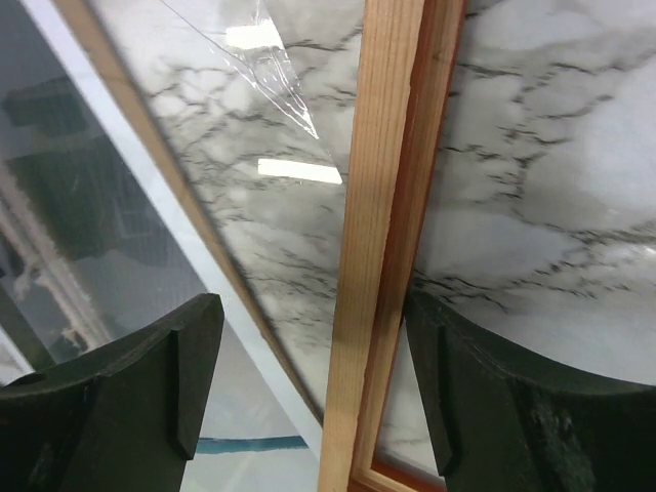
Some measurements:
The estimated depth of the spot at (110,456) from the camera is 7.4cm.
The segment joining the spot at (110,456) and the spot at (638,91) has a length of 14.2cm.
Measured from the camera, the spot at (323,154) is 14.3cm away.
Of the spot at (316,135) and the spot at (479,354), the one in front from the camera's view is the spot at (479,354).
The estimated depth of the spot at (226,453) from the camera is 26.0cm.
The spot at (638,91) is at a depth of 9.8cm.
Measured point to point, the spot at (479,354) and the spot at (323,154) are 8.7cm apart.
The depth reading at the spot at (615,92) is 10.0cm.
